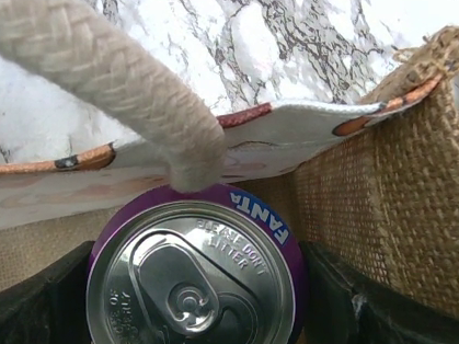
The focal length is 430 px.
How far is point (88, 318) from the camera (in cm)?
11.1
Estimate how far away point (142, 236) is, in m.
0.111
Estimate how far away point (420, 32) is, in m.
0.224
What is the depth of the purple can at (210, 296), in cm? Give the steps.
Actual span: about 5.8 cm
Edges: (87, 296), (306, 296)
Apparent span = 306 - 87 = 219 px
Distance from the camera = focal length * actual span / apparent span = 430 * 5.8 / 219 = 11.4 cm
